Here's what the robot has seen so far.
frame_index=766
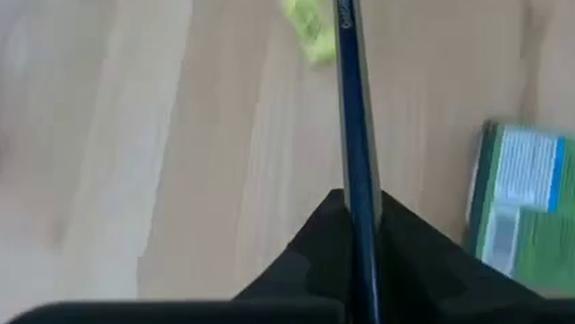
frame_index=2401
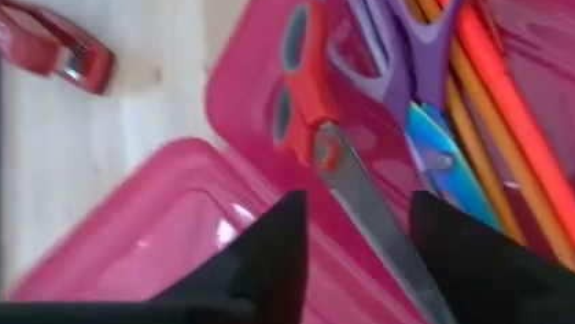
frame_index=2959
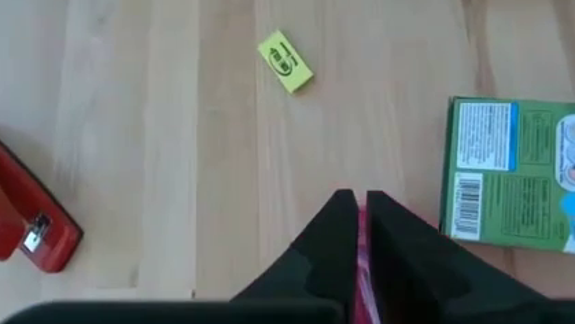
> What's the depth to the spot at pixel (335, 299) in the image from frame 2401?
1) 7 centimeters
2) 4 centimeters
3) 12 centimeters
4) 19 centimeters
4
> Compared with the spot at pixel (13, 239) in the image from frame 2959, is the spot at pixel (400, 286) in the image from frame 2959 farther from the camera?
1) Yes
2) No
2
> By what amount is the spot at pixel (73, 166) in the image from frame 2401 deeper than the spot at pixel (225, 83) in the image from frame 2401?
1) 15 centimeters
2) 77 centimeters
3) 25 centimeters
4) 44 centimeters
1
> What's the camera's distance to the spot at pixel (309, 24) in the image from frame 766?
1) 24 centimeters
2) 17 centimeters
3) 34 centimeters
1
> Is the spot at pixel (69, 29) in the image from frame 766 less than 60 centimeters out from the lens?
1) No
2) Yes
2
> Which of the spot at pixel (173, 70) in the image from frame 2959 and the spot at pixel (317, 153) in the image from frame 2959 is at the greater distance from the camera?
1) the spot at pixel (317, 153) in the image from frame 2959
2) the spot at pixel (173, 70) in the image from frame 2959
2
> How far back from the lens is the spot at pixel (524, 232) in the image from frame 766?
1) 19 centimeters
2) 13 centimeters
1
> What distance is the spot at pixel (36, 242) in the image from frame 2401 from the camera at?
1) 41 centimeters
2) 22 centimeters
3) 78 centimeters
1
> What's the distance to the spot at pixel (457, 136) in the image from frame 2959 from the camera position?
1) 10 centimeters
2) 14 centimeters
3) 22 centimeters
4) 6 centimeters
3
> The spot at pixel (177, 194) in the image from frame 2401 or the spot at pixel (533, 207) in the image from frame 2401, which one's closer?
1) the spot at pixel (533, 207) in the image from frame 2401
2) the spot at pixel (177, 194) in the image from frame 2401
1
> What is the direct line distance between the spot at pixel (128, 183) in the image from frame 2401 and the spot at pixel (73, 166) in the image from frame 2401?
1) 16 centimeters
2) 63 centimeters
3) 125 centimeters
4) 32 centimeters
1
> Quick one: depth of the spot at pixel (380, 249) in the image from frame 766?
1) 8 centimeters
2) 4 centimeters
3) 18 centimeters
1
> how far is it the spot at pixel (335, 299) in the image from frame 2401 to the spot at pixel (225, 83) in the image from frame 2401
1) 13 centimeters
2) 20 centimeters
1
